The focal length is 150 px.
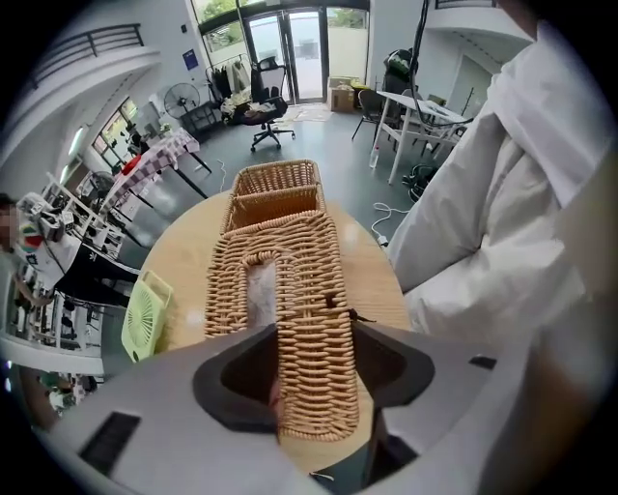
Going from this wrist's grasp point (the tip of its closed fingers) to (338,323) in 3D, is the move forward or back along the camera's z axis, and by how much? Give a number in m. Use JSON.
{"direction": "back", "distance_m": 0.020}

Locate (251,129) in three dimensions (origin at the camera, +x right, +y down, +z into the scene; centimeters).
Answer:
(-109.6, -220.6, 209.6)

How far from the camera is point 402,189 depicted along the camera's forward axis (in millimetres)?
1189

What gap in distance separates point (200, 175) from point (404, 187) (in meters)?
2.497

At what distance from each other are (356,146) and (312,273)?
2050mm

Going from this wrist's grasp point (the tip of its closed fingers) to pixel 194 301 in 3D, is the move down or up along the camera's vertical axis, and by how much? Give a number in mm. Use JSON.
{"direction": "down", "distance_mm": 36}

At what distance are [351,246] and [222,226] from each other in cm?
18.9

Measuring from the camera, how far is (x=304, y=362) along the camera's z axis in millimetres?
84

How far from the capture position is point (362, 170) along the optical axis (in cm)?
133.5

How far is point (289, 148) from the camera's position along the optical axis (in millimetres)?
1618

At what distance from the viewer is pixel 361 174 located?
51.46 inches

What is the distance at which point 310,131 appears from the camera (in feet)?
6.035

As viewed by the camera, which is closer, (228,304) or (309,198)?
(228,304)

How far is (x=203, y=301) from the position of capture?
0.206 m

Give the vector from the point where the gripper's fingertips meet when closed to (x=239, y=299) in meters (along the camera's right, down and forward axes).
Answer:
(-0.067, -0.012, 0.000)

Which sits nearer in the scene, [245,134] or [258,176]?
[258,176]

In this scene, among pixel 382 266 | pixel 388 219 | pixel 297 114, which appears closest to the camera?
pixel 382 266

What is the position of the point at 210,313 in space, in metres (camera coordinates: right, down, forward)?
(-0.089, 0.056, 0.106)

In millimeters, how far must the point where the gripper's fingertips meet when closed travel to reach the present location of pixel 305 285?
30

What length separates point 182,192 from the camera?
59.96 inches

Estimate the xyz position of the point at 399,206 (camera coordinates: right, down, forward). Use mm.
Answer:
(746, -370, 1105)

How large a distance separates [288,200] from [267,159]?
1768mm

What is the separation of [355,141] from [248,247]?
217.7 cm

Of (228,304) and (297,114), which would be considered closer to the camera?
(228,304)

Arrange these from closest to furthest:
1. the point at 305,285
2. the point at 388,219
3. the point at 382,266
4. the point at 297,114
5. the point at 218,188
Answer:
the point at 305,285 → the point at 382,266 → the point at 388,219 → the point at 218,188 → the point at 297,114

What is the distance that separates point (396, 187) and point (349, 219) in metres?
1.323

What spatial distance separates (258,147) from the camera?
1.715 meters
